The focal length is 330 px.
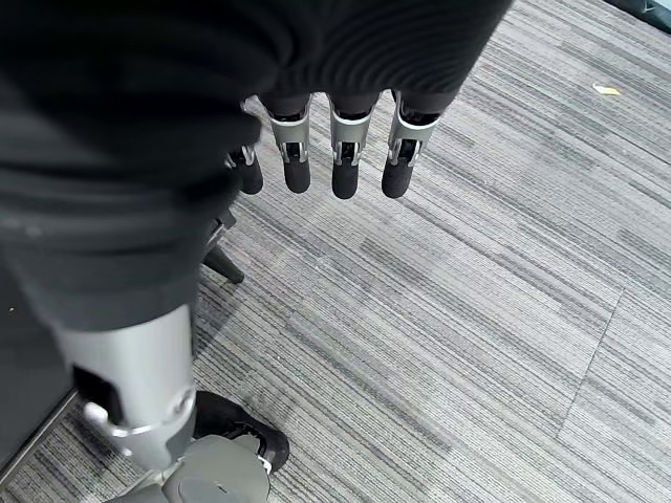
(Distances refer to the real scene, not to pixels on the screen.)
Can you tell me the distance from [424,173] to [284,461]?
1.910ft

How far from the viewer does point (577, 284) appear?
0.60 m

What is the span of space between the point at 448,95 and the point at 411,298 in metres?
0.54

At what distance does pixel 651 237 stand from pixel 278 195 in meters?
0.72

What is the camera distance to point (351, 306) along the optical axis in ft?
1.95

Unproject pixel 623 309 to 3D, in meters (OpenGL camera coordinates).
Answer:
(0.535, -0.074, -0.587)

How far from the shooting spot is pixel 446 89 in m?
0.08

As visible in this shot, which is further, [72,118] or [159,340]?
[159,340]

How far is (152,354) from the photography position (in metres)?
0.08

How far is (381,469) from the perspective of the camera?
20.30 inches

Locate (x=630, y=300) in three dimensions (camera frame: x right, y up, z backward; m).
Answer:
(0.554, -0.058, -0.593)

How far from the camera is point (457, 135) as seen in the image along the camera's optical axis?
707mm

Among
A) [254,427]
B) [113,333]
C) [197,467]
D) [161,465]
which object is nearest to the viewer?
[113,333]

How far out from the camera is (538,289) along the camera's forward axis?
60.0 cm

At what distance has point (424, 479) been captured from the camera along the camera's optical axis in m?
0.51

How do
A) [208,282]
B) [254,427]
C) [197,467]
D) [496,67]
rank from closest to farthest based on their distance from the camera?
[197,467] < [254,427] < [208,282] < [496,67]

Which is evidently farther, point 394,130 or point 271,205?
point 271,205

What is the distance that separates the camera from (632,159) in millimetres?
683

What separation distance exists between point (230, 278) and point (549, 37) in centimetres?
93.4

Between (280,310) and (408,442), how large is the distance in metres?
0.30

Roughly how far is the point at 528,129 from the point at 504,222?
0.24 metres

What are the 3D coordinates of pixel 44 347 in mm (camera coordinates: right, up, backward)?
(-220, -64, -264)

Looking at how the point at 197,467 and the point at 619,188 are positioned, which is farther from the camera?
the point at 619,188
